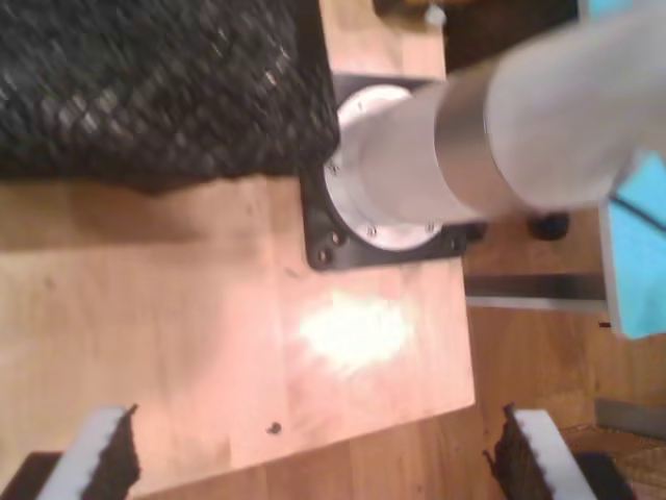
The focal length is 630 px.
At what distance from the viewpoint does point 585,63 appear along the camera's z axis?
0.858 ft

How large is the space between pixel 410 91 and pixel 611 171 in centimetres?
23.3

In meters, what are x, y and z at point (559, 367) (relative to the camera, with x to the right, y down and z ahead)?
(0.589, 0.294, 1.671)

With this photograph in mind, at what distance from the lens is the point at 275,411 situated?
437 mm

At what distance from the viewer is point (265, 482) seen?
1.240 meters

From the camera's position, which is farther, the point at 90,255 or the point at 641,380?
the point at 641,380

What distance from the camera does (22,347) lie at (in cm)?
35.8

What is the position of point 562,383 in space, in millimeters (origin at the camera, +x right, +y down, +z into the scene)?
(597, 337, 1674)

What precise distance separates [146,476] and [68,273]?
5.21 inches

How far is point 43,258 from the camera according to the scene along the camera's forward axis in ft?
1.195

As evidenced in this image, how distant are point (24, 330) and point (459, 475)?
51.59 inches

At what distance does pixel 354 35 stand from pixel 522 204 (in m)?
0.221

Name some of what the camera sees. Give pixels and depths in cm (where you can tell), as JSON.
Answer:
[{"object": "black plate", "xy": [321, 221], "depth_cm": 44.4}, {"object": "mat", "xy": [156, 84]}, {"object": "wooden table", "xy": [156, 313], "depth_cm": 39.7}]

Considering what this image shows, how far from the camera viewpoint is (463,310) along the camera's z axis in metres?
0.527

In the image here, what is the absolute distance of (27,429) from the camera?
0.358m

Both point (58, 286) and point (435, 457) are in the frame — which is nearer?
point (58, 286)

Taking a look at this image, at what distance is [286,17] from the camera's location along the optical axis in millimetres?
348

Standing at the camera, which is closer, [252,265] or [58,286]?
[58,286]
